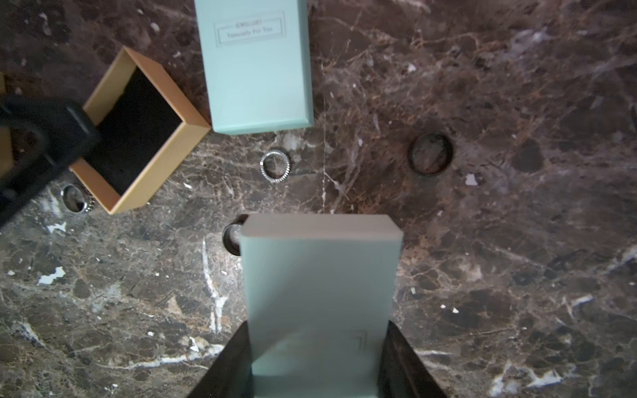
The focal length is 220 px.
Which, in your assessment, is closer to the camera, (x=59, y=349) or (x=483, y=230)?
(x=483, y=230)

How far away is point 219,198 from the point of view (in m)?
0.15

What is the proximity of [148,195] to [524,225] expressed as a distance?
9.48 inches

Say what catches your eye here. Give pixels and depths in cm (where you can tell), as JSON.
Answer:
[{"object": "beaded silver ring", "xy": [274, 165]}, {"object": "shiny ring", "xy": [74, 199]}, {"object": "dark ring", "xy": [430, 153]}, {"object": "printed mint-green lid", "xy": [258, 69], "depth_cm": 10.7}, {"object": "worktop", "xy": [516, 276], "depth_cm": 13.7}]

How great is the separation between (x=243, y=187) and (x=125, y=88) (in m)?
0.09

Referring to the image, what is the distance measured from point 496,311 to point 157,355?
0.26m

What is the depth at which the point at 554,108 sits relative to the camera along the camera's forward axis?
0.12 m

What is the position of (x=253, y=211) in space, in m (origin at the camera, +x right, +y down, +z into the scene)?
(-0.042, 0.004, 0.153)

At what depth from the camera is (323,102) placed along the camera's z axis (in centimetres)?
13.3

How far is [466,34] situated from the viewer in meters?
0.12

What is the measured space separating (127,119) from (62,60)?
0.199ft

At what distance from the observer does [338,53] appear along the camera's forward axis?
127mm

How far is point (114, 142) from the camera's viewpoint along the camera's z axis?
15.2 cm

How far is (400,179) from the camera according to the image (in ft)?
0.44

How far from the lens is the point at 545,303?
5.41 inches

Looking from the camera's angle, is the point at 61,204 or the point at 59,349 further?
the point at 59,349

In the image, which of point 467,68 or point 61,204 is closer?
point 467,68

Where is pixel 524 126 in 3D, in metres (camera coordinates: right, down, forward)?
(0.114, -0.040, 0.121)
